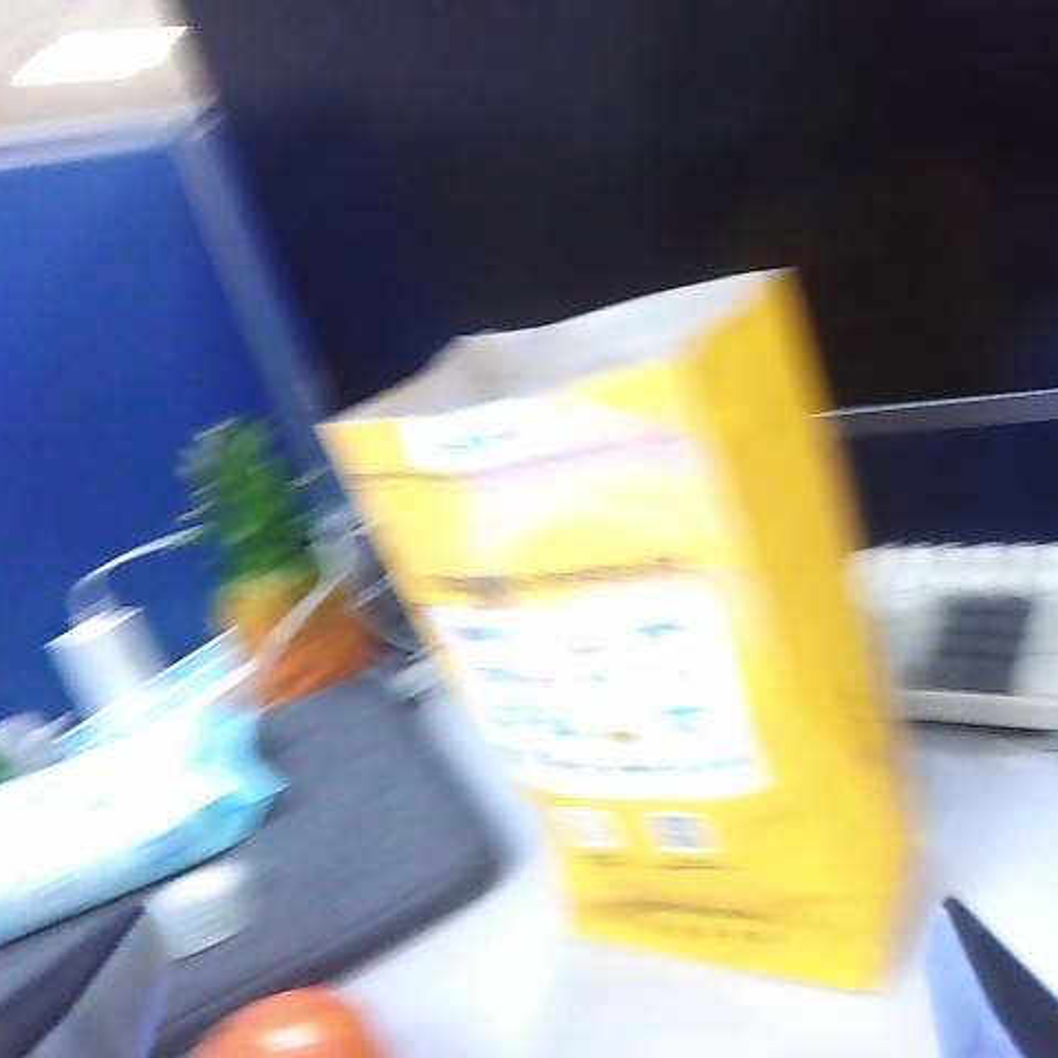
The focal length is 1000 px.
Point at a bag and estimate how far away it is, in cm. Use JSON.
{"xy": [605, 501], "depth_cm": 33.4}
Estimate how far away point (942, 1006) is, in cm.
8.4
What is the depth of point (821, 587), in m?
0.378
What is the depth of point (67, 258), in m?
0.802
